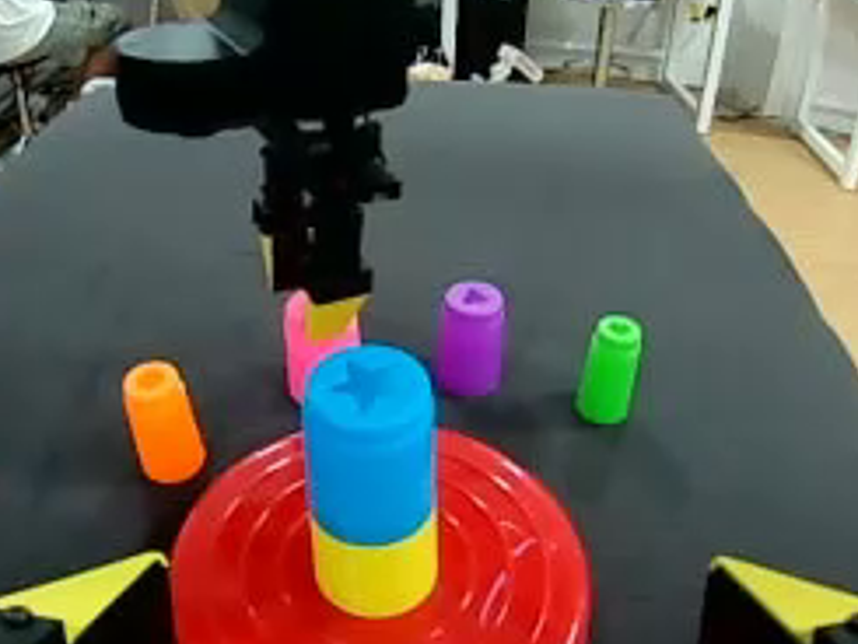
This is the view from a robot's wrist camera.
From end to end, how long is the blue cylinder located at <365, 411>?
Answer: 0.06 meters.
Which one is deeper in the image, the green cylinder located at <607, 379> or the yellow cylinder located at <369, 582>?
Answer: The green cylinder.
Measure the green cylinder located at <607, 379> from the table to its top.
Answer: 0.05 meters.
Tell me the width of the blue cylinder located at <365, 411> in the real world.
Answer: 0.04 meters.
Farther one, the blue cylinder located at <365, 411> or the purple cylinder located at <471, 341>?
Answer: The purple cylinder.
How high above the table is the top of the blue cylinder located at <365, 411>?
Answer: 0.12 meters.
